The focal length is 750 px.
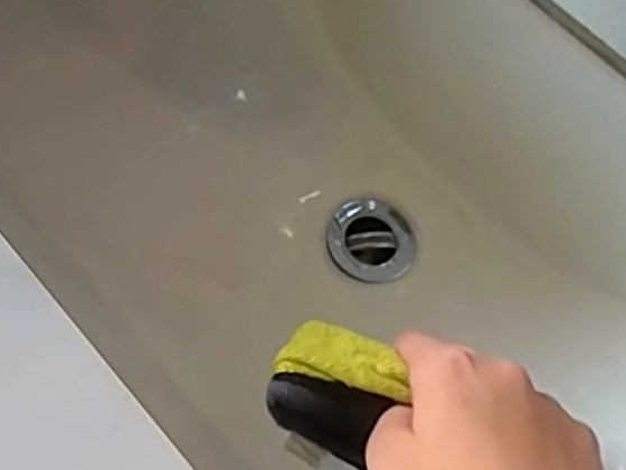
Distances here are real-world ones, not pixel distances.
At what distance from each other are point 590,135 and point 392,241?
13.2 cm

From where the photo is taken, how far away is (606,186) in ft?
1.554

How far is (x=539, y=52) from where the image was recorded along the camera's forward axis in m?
0.446

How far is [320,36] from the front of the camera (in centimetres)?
48.3

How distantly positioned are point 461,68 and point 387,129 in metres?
0.058

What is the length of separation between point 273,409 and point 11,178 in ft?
0.634

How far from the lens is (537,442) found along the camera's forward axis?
30.5cm

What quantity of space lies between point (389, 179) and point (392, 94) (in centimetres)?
5.6

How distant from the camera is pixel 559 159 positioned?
476mm

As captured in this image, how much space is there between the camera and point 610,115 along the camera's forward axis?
45.6 cm

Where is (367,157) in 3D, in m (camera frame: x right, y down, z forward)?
(0.033, -0.051, 0.497)

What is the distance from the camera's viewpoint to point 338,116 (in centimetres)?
49.0

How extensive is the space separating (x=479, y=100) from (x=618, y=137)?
3.12 inches

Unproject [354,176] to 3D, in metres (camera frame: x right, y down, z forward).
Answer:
(0.026, -0.039, 0.501)

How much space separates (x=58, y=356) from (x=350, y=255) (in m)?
0.247

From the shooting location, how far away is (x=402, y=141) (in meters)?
0.490

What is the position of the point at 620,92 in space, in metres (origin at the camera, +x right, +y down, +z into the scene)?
(0.169, -0.081, 0.448)

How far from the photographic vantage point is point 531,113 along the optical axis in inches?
18.40
